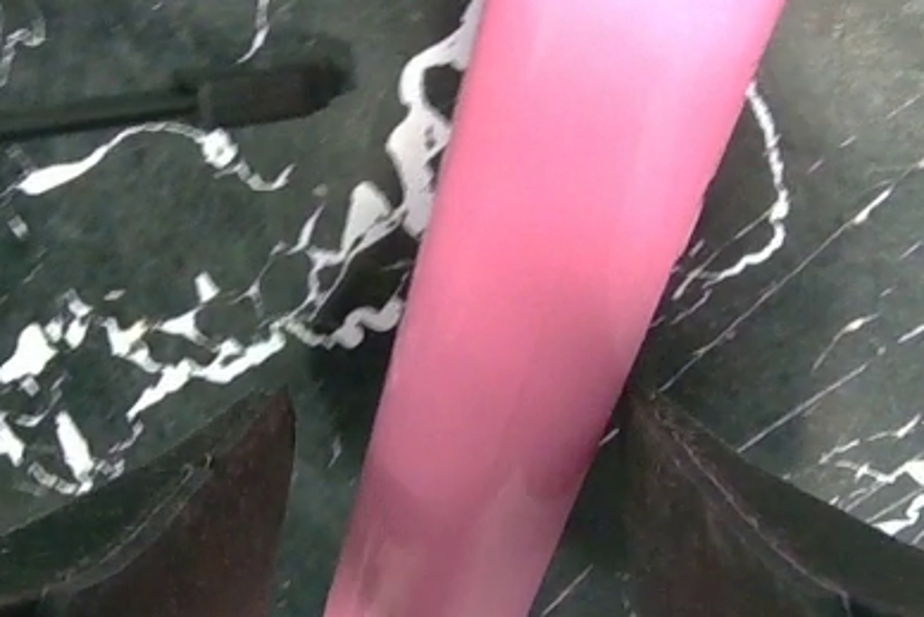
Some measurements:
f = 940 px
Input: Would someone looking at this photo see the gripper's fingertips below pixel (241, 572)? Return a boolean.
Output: false
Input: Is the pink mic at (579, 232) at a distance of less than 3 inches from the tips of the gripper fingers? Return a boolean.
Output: true
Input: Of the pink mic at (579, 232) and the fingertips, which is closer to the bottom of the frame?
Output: the fingertips
